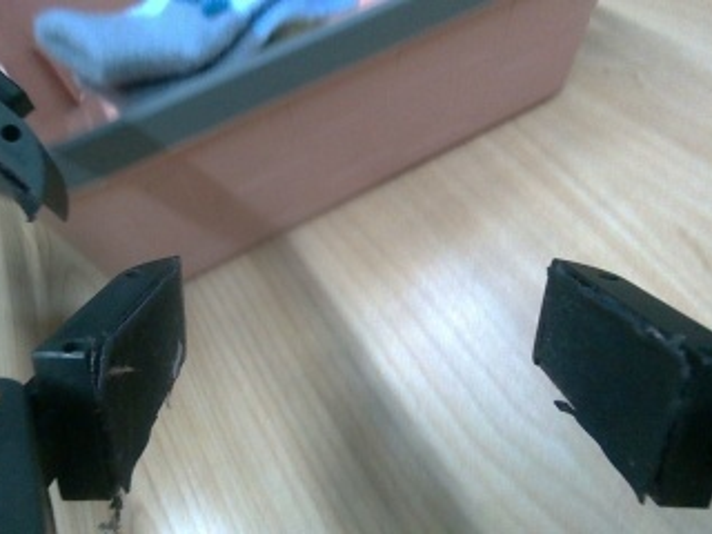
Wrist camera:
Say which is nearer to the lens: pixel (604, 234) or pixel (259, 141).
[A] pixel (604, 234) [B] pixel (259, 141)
[B]
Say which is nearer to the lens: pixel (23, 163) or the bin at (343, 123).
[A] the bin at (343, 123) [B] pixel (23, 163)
[B]
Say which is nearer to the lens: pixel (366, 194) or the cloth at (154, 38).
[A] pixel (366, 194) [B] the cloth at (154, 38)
[B]
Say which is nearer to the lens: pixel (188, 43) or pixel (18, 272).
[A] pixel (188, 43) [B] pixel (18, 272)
[A]
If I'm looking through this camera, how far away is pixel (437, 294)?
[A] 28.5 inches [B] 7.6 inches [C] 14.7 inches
[B]
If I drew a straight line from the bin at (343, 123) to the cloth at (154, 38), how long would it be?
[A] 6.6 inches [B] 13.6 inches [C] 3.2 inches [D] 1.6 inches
[C]
